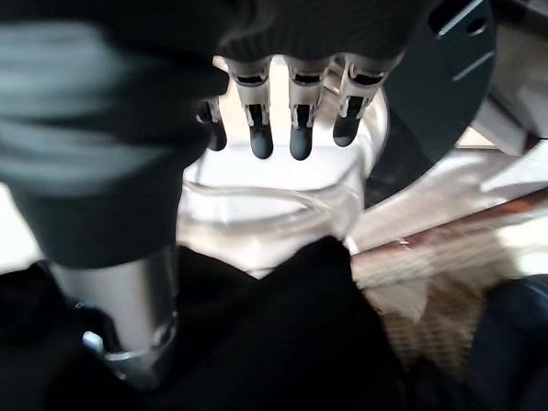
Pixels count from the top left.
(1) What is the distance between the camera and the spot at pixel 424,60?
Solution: Approx. 9.2in.
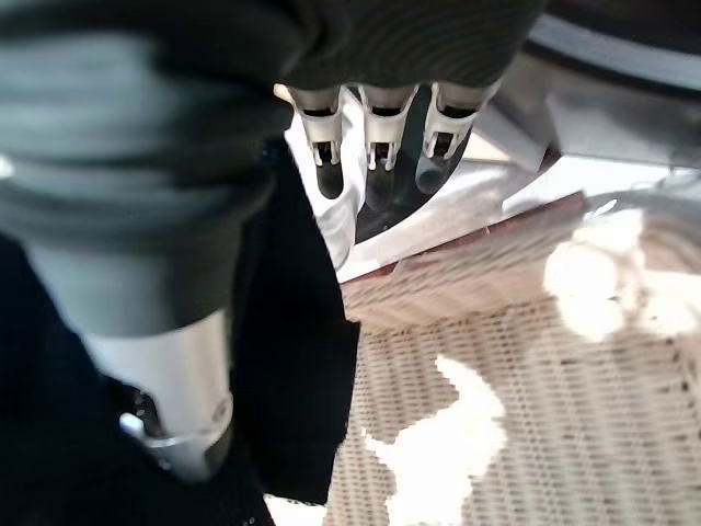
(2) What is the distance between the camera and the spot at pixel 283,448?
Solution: Approx. 4.8in.
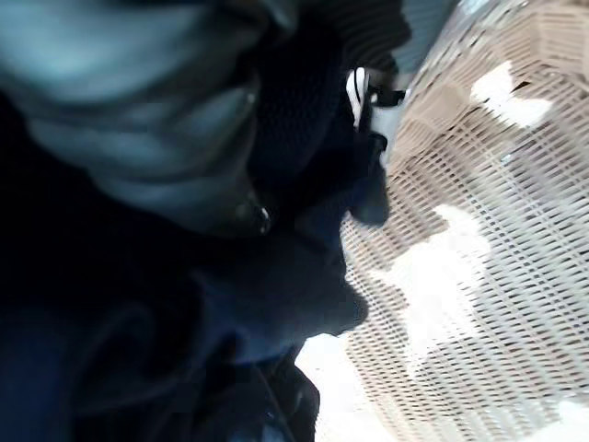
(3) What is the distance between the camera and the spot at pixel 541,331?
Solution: Approx. 8.5in.
